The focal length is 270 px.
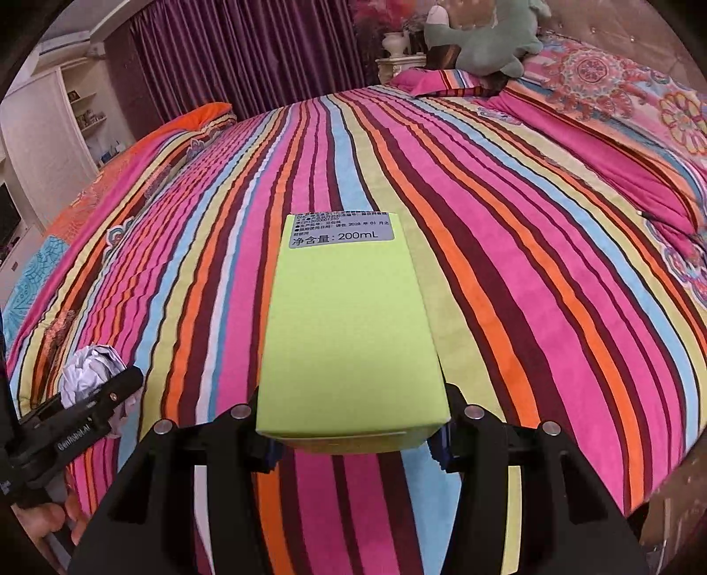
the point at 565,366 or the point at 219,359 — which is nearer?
the point at 565,366

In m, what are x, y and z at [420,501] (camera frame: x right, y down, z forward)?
(0.036, 0.120, 0.117)

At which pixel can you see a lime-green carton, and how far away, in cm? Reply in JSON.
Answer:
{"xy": [348, 331], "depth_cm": 7.6}

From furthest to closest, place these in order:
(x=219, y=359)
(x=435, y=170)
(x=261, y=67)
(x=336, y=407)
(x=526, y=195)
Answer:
(x=261, y=67) > (x=435, y=170) > (x=526, y=195) > (x=219, y=359) > (x=336, y=407)

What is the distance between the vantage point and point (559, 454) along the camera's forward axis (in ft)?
0.156

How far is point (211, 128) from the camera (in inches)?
38.11

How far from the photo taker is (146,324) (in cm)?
25.4

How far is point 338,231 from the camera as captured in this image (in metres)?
0.099

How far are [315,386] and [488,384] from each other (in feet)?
0.441

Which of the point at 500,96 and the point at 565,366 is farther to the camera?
the point at 500,96

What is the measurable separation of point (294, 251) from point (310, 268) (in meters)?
0.010

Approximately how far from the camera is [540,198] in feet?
0.875

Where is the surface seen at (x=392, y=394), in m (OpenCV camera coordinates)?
(0.009, 0.026, 0.065)

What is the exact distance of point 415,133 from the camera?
0.459 m

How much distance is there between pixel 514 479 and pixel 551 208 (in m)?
0.286

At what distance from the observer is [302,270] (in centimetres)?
8.9

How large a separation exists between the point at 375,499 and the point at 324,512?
33mm

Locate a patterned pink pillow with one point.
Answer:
(619,88)

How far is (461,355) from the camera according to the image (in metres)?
0.172
